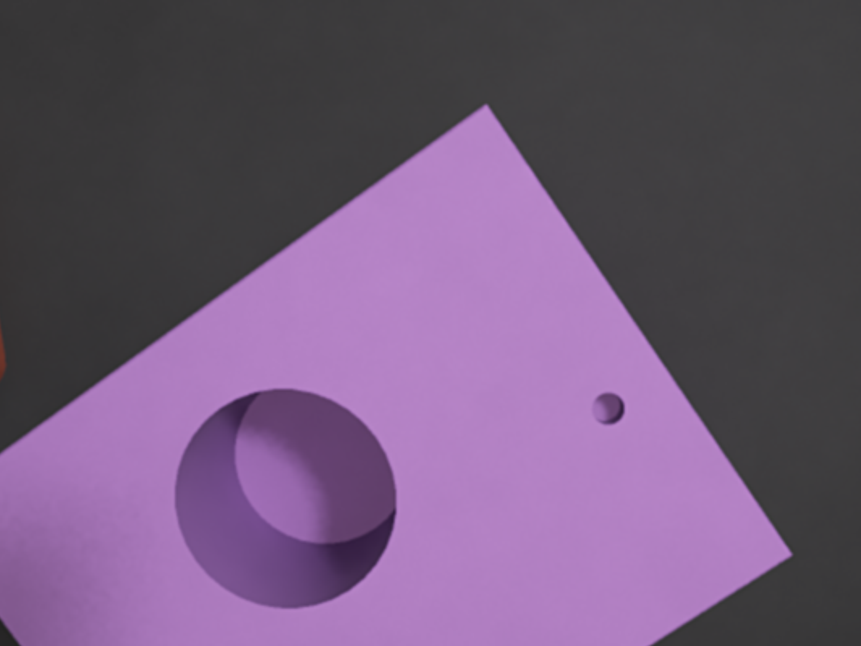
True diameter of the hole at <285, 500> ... 1.6 inches
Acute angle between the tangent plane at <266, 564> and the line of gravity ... 0°
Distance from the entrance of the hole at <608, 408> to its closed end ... 0.2 inches
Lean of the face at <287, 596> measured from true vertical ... 0°
